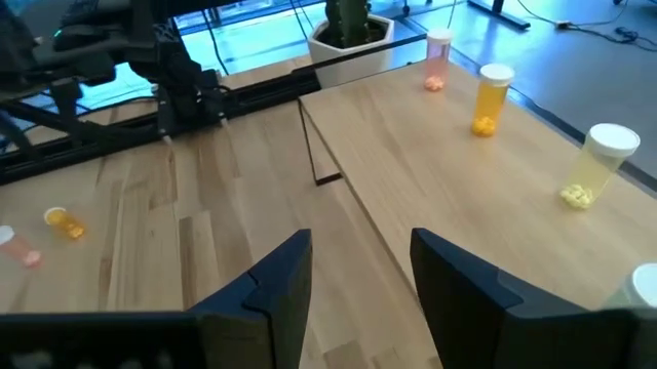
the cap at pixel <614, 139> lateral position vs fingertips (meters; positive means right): 0.164
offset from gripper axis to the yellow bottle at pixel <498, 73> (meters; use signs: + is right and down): [0.126, -0.046]
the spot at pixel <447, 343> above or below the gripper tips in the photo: below
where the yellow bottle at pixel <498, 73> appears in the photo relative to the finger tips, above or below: above
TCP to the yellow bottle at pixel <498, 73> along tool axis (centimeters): 19.7
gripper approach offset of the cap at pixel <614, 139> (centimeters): 10.8
